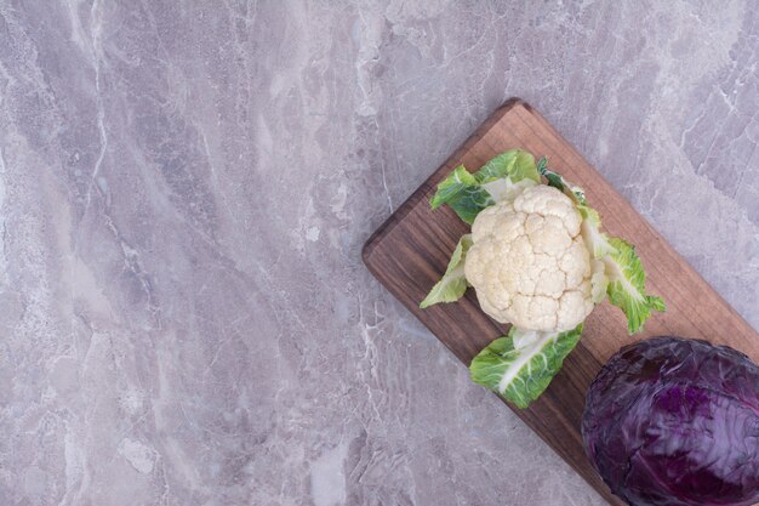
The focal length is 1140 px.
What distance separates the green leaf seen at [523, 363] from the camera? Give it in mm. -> It's 1108 mm away.
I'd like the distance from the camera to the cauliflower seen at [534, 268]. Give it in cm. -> Approximately 106.1 cm.
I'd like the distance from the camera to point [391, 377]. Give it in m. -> It's 1.195 m away.
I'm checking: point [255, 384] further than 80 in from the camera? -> no
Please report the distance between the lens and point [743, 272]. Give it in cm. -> Roughly 117.6 cm from the viewpoint.
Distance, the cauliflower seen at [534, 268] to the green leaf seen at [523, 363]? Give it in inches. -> They're about 4.1 in apart.
